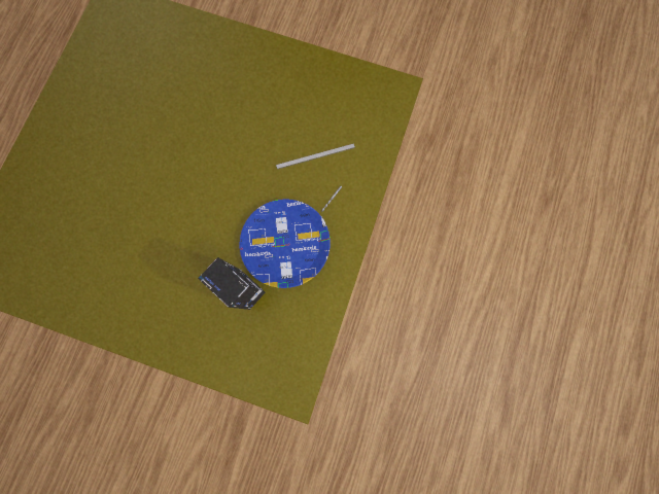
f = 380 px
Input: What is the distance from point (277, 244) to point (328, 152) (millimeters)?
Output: 229
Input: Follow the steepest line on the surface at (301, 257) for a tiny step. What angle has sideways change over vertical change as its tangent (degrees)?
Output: 90
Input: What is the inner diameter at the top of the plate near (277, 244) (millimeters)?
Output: 181
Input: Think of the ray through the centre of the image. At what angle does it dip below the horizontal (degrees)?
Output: 80
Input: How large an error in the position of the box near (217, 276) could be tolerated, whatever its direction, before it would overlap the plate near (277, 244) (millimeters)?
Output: 8
